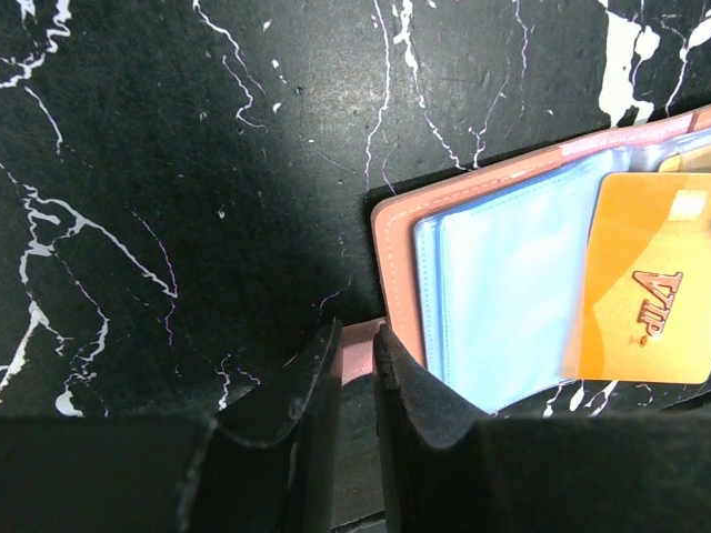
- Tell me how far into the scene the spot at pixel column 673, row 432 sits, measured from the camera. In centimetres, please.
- 3 centimetres.
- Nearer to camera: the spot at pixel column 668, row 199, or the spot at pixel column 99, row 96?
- The spot at pixel column 99, row 96.
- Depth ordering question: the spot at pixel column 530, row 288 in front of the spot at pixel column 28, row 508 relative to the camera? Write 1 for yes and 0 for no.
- 0
